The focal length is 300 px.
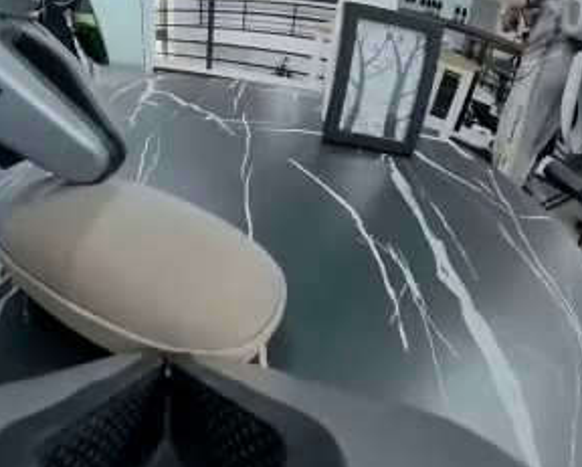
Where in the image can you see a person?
(546,47)

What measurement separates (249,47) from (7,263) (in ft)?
12.781

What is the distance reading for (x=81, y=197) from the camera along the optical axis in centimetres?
11.1

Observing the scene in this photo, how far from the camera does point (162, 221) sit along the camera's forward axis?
0.124 m

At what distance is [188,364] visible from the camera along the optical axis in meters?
0.098

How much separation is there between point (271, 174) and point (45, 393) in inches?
9.82

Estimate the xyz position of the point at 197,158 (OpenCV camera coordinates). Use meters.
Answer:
(-0.087, -0.073, 0.279)

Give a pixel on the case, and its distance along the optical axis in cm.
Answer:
[134, 269], 11.3 cm

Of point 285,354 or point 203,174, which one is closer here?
point 285,354

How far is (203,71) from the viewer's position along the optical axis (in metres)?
3.080

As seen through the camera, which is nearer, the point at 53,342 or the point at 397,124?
the point at 53,342

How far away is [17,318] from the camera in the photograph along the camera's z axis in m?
0.114

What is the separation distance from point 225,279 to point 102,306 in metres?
0.054

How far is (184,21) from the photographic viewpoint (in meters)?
3.009

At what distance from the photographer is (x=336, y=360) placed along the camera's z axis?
0.159m

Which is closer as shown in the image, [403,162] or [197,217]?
[197,217]

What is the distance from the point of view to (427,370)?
0.168 m

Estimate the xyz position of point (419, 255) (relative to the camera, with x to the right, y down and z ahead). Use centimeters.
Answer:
(9.7, 1.7, 24.0)

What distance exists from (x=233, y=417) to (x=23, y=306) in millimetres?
134
